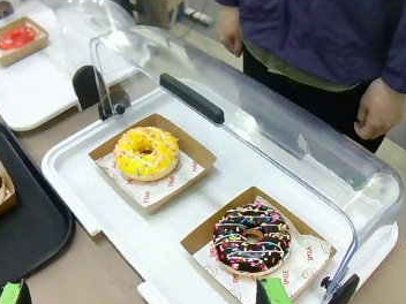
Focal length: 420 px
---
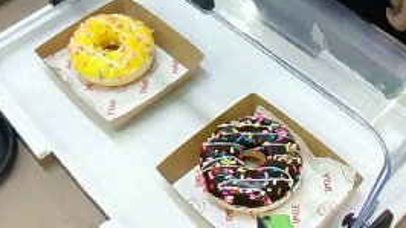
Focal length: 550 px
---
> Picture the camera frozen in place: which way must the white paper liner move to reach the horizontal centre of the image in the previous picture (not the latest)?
left
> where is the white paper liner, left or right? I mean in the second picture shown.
right
